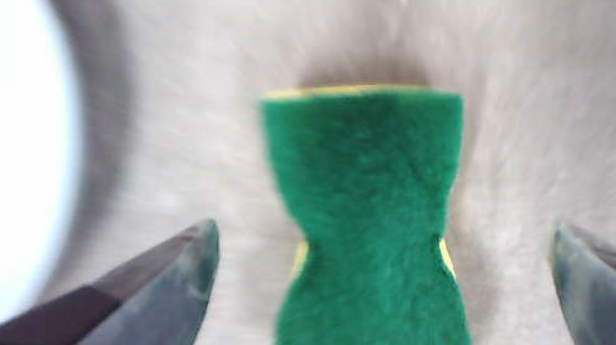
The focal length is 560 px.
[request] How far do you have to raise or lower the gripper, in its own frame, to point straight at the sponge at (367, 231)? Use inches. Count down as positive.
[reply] 0.9
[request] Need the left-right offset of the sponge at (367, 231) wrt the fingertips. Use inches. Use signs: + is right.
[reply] -0.2
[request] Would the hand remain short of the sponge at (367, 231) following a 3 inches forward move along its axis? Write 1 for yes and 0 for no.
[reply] 0
